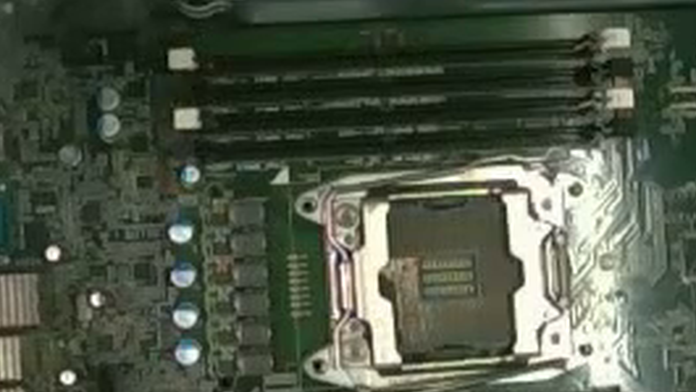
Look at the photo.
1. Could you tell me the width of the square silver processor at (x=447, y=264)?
Roughly 8 centimeters.
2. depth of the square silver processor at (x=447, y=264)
Roughly 36 centimeters.
